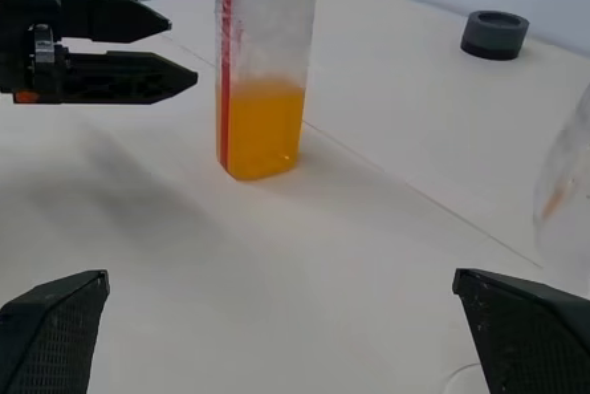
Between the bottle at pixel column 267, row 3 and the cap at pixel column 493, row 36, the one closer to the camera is the bottle.
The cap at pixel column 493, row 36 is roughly 62 millimetres across.
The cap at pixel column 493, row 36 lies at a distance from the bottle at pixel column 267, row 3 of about 388 millimetres.
